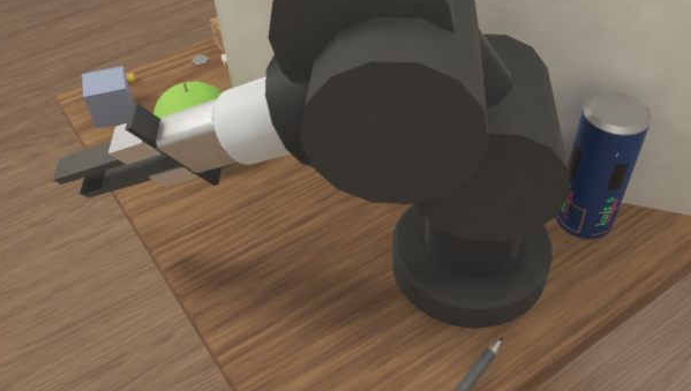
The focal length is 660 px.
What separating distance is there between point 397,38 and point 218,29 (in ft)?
1.73

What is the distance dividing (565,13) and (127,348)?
124.8 centimetres

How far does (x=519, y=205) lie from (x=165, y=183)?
271 millimetres

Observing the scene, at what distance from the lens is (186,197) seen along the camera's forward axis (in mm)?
665

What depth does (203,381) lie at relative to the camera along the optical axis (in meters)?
1.40

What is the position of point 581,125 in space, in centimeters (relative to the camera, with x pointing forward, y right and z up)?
(53.3, 19.3, 5.7)

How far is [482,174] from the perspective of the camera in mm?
431

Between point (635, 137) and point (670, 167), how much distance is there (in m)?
0.10

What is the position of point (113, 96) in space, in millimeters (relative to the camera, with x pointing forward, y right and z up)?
(726, -251, 107)

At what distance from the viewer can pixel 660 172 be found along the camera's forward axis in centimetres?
59.4

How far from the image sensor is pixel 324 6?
1.161 ft

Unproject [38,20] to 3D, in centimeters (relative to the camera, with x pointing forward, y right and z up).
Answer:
(245.6, -111.7, 64.0)

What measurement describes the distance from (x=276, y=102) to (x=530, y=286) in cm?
26.4

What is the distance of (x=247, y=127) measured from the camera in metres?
0.43

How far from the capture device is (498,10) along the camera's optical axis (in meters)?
0.53

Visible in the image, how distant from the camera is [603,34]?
0.52m

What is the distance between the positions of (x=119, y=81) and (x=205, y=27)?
1.73 meters

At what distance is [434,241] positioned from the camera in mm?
538

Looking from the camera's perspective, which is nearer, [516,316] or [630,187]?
[516,316]
